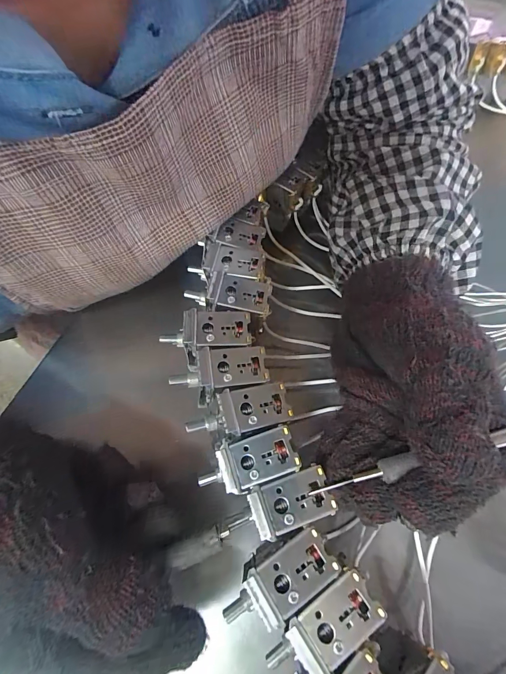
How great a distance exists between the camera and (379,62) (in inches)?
8.43

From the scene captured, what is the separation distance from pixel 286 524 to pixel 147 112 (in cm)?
19.2

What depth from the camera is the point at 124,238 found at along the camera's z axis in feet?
0.62

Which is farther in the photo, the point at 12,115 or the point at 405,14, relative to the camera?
the point at 405,14

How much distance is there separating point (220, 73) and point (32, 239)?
0.409 ft

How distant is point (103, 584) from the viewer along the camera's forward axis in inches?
5.20

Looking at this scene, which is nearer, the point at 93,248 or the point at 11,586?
the point at 11,586

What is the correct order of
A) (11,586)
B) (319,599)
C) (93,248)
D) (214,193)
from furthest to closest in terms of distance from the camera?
(214,193)
(93,248)
(319,599)
(11,586)

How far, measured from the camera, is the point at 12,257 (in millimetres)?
173

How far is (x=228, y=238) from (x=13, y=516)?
0.18m

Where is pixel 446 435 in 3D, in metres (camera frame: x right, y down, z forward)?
(0.076, 0.039, 0.131)

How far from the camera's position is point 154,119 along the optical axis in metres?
0.15

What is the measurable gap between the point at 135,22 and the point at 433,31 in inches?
7.34

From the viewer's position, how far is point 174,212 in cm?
20.1

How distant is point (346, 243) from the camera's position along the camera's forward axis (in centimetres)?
22.2

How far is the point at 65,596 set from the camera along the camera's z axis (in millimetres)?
123

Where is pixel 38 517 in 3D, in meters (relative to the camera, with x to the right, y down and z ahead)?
(-0.084, 0.070, 0.131)

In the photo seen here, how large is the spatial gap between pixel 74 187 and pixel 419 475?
0.658 feet

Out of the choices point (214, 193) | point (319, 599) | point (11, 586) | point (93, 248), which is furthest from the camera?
point (214, 193)

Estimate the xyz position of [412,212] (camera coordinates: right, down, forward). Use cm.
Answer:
(9.7, -7.5, 20.5)

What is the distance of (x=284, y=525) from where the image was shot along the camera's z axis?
153 millimetres

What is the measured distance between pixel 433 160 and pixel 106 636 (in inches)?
11.71

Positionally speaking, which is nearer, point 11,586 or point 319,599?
point 11,586
